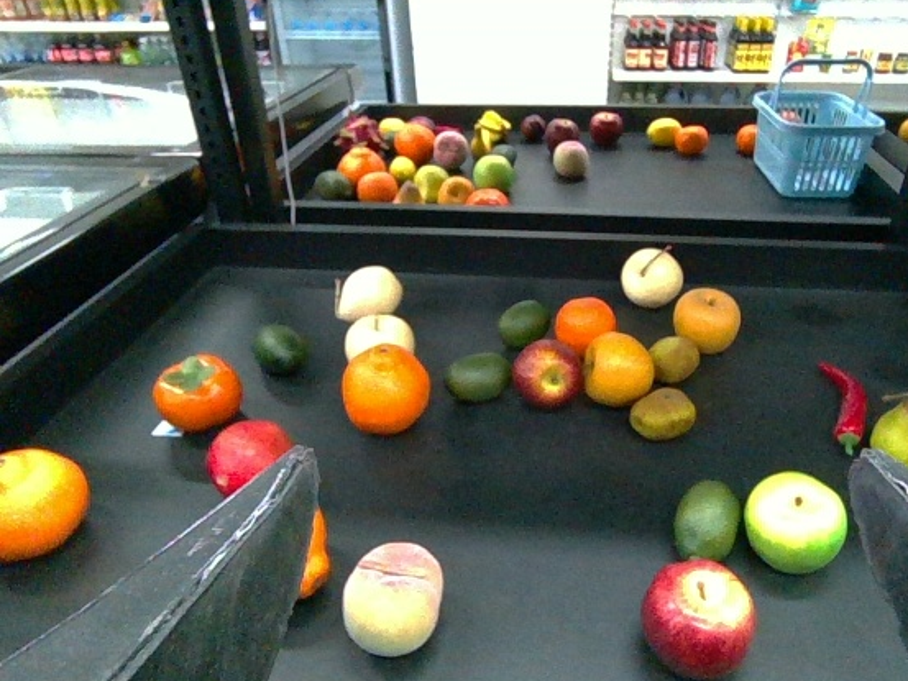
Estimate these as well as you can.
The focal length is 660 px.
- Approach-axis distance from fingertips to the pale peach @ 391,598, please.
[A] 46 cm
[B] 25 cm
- [B]
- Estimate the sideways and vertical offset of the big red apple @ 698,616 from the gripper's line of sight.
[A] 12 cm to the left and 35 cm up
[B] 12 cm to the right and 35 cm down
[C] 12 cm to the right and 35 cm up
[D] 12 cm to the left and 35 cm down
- [B]
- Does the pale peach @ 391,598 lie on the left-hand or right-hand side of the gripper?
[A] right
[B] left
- [B]
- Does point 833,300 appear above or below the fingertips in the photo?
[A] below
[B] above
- [B]
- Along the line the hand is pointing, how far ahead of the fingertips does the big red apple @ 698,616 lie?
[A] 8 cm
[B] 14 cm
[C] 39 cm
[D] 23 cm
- [D]
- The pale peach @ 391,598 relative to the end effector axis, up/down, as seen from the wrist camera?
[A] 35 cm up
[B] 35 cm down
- [B]
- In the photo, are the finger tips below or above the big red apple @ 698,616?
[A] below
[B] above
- [B]
